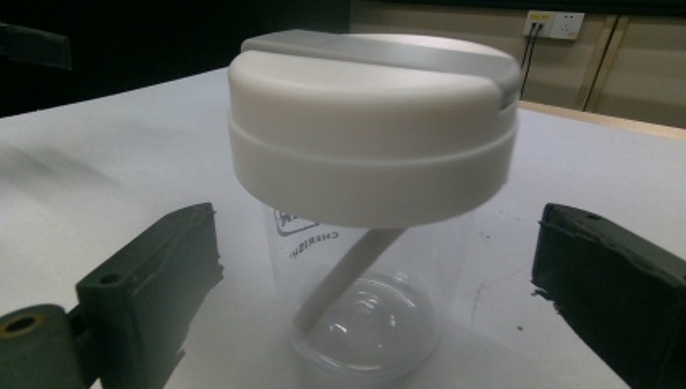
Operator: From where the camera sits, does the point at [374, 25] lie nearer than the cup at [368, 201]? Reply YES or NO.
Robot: NO.
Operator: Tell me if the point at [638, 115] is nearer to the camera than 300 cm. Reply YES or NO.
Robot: YES.
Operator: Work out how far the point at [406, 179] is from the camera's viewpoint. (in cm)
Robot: About 7.5 cm.
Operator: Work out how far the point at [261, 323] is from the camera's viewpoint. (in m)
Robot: About 0.161 m.
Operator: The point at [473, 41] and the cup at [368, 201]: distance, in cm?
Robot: About 149.8 cm.
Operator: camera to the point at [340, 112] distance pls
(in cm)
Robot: About 7.1 cm.
